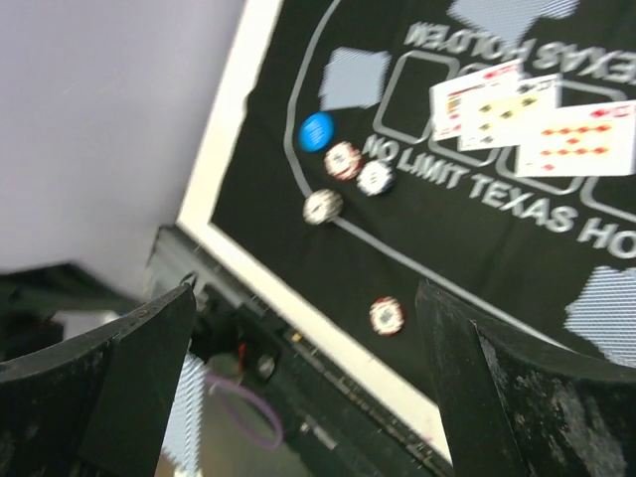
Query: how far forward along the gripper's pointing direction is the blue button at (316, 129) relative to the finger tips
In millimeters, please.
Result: 372 millimeters
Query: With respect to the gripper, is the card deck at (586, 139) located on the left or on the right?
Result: right
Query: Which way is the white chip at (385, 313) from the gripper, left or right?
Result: right
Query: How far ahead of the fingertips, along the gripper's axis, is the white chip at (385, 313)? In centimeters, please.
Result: 14.5 centimeters
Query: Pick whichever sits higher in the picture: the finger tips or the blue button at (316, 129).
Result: the blue button at (316, 129)
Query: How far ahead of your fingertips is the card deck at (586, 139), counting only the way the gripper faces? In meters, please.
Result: 0.204 meters
